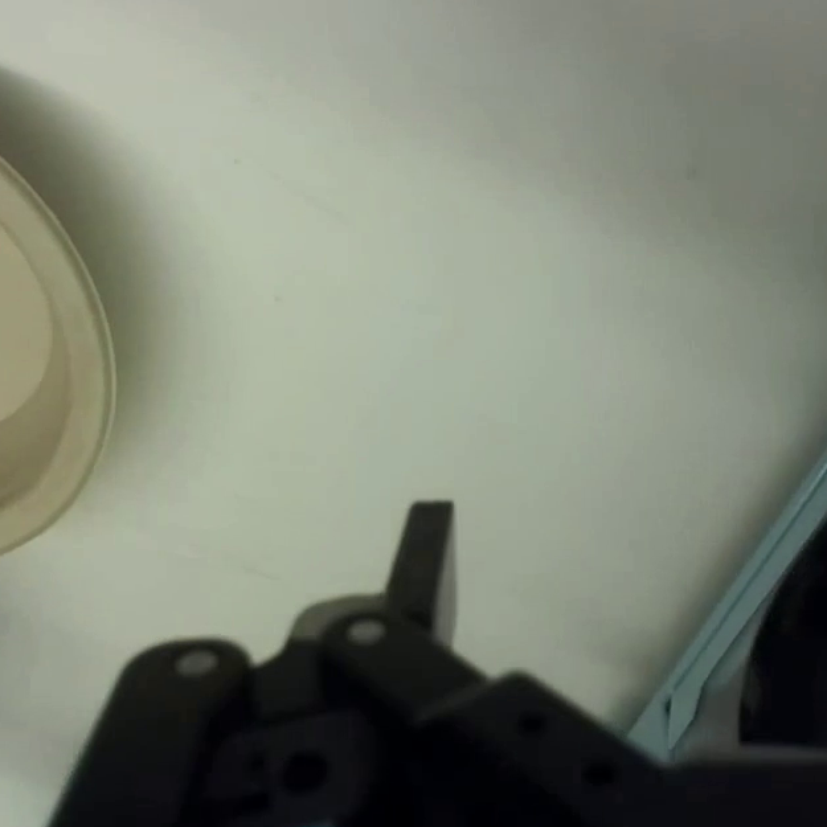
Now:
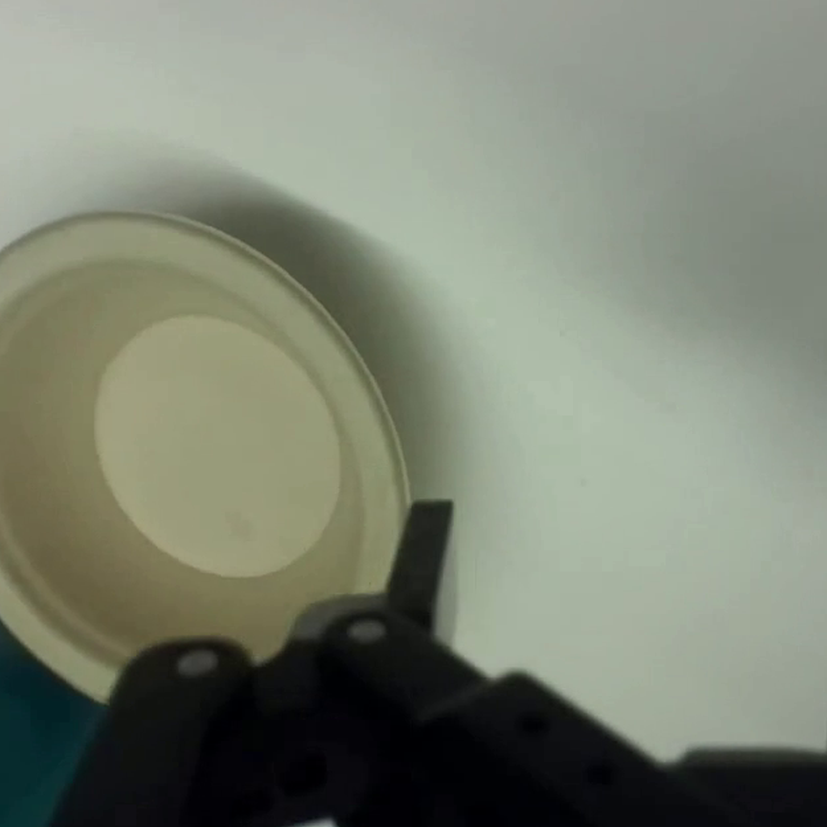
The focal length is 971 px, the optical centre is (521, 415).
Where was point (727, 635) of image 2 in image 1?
[427, 435]
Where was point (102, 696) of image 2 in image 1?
out of view
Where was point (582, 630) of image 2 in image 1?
[303, 445]
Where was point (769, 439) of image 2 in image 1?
[442, 257]
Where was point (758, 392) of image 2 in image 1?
[428, 215]
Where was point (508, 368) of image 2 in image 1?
[203, 208]
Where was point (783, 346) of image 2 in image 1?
[444, 172]
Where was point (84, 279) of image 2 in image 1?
out of view
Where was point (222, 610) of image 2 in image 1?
out of view
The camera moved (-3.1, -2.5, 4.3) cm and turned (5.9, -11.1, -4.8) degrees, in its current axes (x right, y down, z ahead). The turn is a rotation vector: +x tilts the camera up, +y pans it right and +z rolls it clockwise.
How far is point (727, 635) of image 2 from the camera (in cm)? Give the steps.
Same point in image 1: (427, 435)
Lens distortion: small
With the camera's turn undone = (427, 435) rotated by (-5.9, 11.1, 4.8) degrees = (610, 536)
Disparity in x = 610 - 727 = -117 px
Pixels from centre = 610 - 521 = 89 px
Depth = (focal length · move right - pixels from centre · move ahead) / disparity = (971 · (-3.1) - 89 · 4.3) / (-117) = (-3010.1 - 382.7) / (-117) = -3392.8 / (-117) = 29.0 cm
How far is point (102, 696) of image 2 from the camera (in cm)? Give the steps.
Same point in image 1: out of view, so can't triangulate
Depth by eye ≈ 30.8 cm
